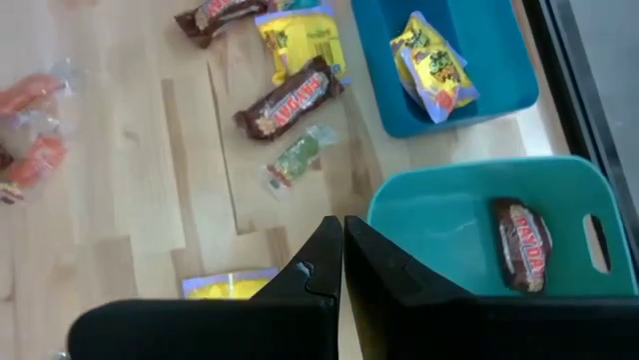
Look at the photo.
* **pixel (125, 145) range from camera:** 28.5cm
* **pixel (159, 285) camera depth:** 27.1cm
* **pixel (618, 37) distance from lens:** 145.3cm
* **pixel (298, 61) z distance from camera:** 30.8cm
